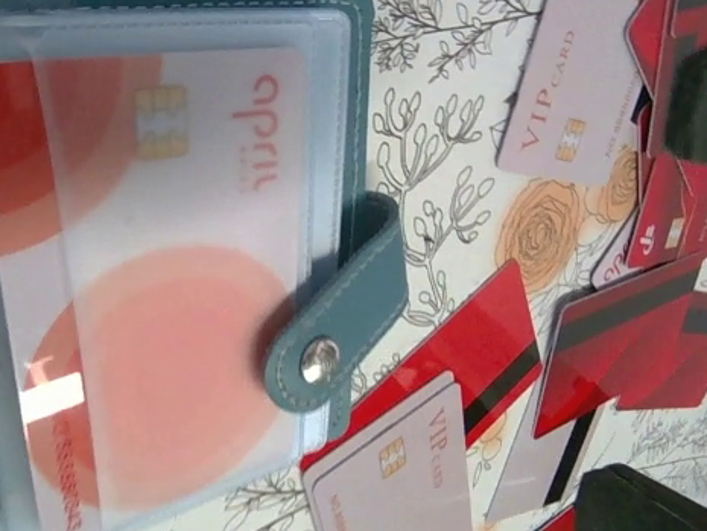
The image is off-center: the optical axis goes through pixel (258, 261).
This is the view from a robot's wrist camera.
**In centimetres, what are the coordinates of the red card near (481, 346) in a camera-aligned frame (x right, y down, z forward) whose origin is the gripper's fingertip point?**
(6.4, -1.0, 9.8)

